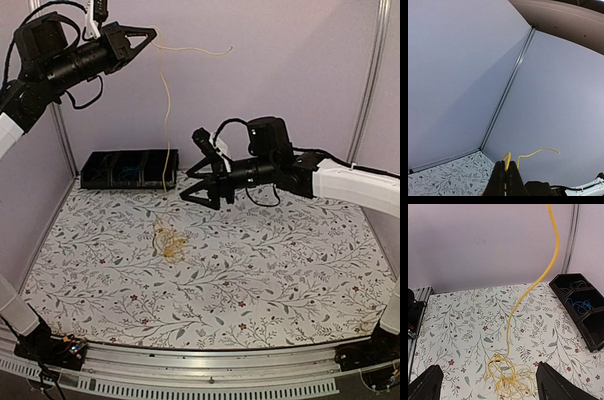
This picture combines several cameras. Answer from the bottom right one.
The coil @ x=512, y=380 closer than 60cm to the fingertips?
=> Yes.
